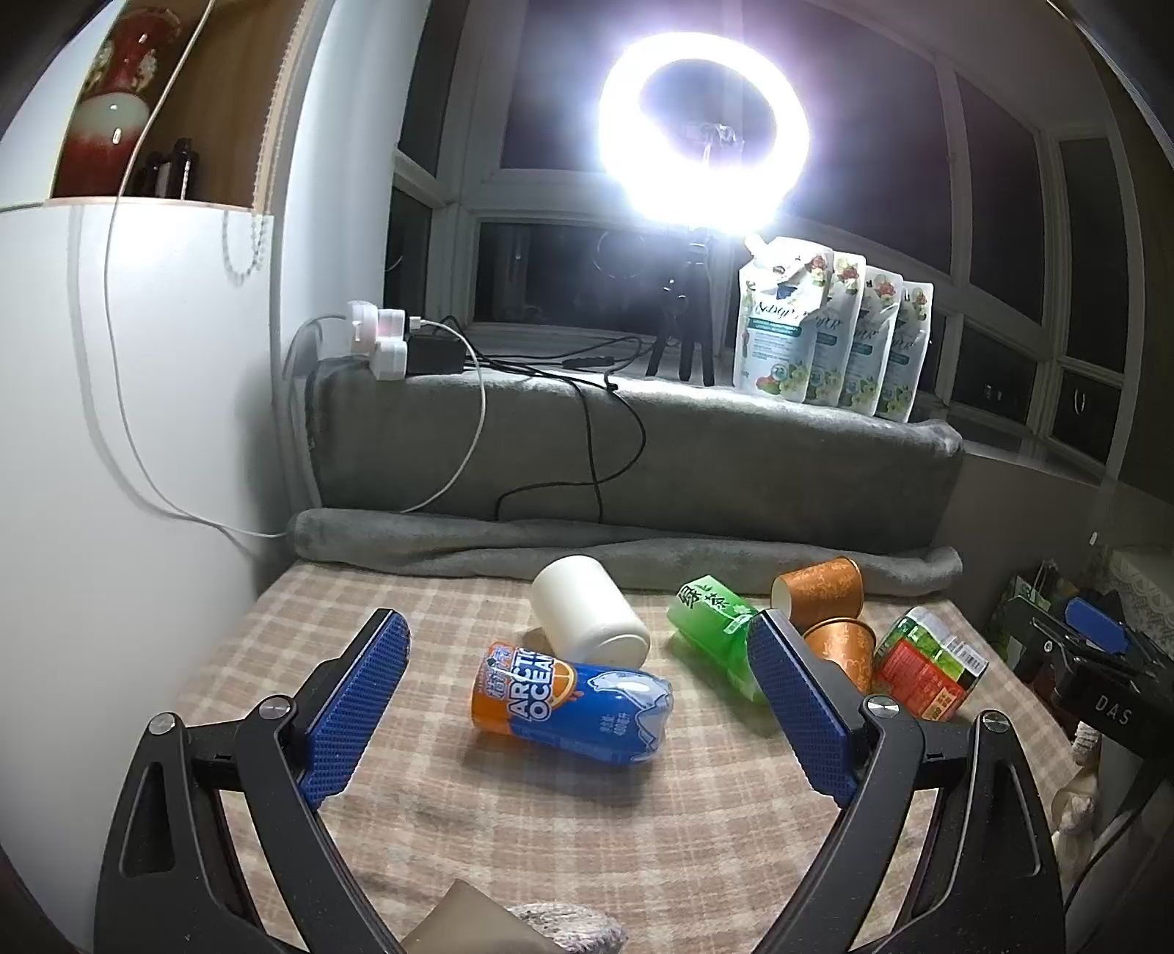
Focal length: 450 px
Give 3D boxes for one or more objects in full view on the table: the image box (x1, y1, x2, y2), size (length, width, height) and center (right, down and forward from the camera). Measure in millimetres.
- blue orange soda bottle: [471, 642, 673, 765]; [121, 44, 62]; [-11, 158, 263] mm

